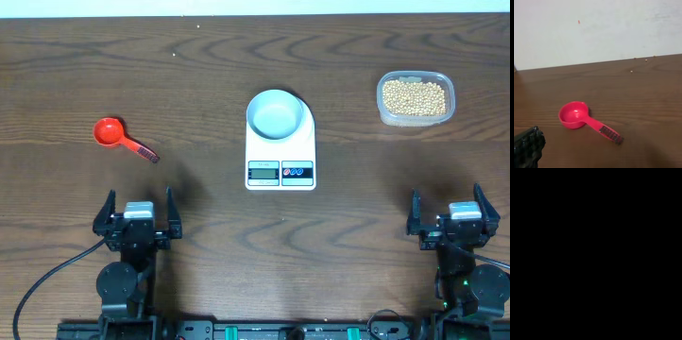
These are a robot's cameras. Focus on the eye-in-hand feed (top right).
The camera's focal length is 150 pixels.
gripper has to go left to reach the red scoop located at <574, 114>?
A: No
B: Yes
B: Yes
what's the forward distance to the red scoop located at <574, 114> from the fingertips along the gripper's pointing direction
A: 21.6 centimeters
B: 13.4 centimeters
A: 21.6 centimeters
